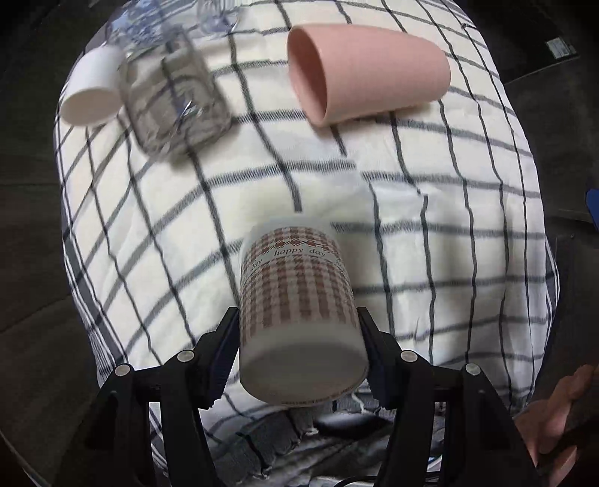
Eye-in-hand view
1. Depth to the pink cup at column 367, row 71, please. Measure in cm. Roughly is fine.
9
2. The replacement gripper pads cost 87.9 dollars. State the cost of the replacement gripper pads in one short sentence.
The replacement gripper pads cost 87.9 dollars.
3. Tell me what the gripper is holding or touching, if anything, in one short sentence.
The gripper is holding a white cup with a reddish-brown checked pattern.
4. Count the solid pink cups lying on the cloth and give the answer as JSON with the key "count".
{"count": 1}
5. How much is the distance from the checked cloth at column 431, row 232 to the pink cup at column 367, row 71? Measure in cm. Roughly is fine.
14
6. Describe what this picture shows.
A black two-fingered gripper is over a white cloth with dark grid lines, with a checked cup between its fingers and a pink cup, a small white cup and clear containers lying farther away.
